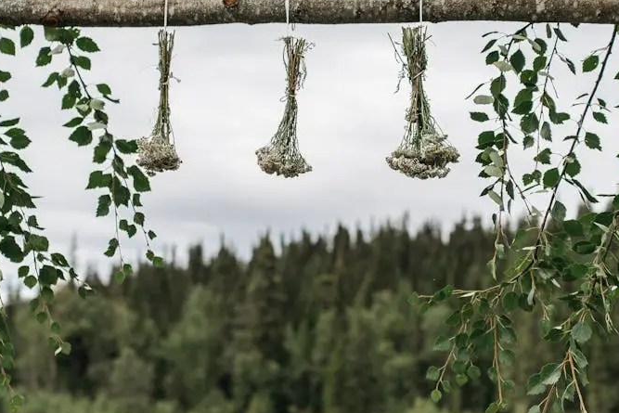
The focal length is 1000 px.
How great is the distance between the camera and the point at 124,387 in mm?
54935

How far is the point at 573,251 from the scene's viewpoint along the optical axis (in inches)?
147

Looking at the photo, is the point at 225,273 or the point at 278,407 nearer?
the point at 278,407

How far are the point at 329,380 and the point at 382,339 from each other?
3668mm

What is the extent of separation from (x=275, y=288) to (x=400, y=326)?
1174 cm

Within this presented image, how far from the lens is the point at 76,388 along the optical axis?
6173 centimetres

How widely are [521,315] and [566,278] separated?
160ft

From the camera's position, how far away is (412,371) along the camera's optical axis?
51881 mm

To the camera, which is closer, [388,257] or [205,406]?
[205,406]

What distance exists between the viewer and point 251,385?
59.0 metres

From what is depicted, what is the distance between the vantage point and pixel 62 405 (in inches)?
2083

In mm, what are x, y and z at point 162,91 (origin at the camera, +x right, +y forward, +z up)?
(-575, 3945, 449)

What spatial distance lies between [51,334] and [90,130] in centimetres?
90

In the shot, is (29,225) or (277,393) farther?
(277,393)

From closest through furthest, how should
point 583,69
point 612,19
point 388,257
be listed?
point 612,19 < point 583,69 < point 388,257

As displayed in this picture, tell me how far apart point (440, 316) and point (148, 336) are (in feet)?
69.9

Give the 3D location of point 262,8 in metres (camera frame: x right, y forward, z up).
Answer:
(-0.15, 3.29, 0.64)

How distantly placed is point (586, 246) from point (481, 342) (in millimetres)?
521

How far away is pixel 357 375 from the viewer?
52253mm

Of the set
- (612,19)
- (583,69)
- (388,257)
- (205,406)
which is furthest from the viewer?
(388,257)

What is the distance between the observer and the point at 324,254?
7876cm

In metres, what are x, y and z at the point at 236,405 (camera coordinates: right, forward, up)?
(-4.37, 58.93, -11.82)

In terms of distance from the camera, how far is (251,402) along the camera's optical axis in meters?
57.7
